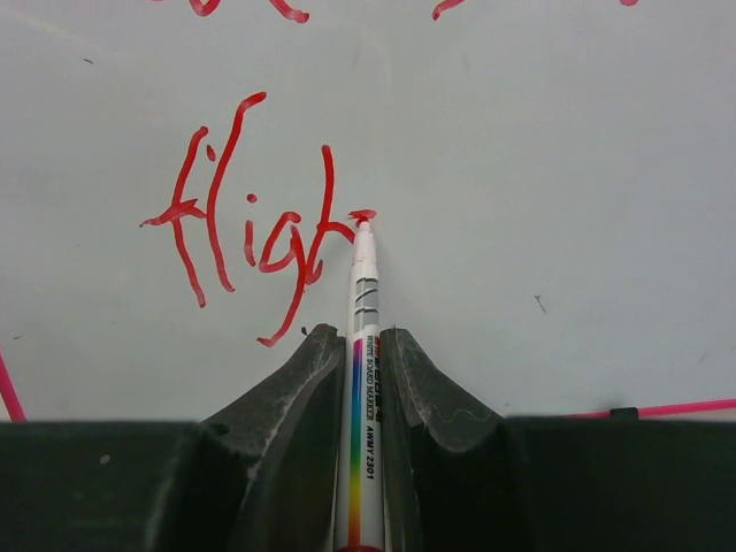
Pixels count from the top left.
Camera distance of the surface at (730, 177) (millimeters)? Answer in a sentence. Relative to the camera, the surface at (730, 177) sits at a depth of 204 millimeters.
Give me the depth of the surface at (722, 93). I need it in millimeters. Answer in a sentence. In camera coordinates, the surface at (722, 93) has a depth of 190 millimeters.
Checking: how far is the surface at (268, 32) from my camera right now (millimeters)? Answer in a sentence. As far as I can tell, the surface at (268, 32) is 169 millimeters from the camera.
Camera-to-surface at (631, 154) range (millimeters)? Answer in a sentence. From the lens, the surface at (631, 154) is about 196 millimeters away.
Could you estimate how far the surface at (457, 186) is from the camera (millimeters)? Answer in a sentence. The surface at (457, 186) lies at roughly 196 millimeters from the camera.
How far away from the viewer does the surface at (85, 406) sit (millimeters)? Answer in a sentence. Relative to the camera, the surface at (85, 406) sits at a depth of 219 millimeters.
